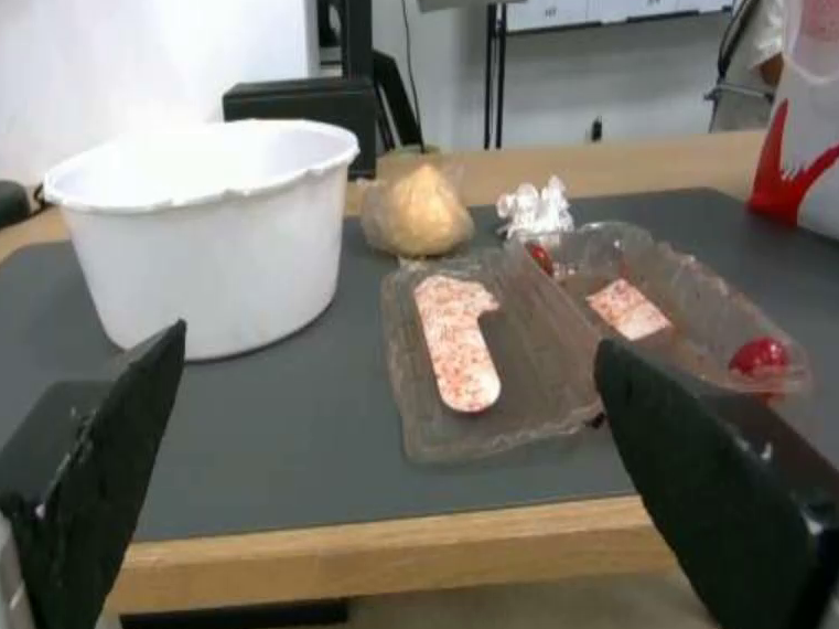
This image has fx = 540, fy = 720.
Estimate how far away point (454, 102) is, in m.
2.824
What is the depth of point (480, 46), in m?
2.725
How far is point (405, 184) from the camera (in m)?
0.477
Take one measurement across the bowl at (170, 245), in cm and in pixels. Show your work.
Actual size ≈ 18.2 cm
Edges: (77, 257), (343, 223)
Size in the image = √((343 − 77)² + (257 − 223)²) = 268 px
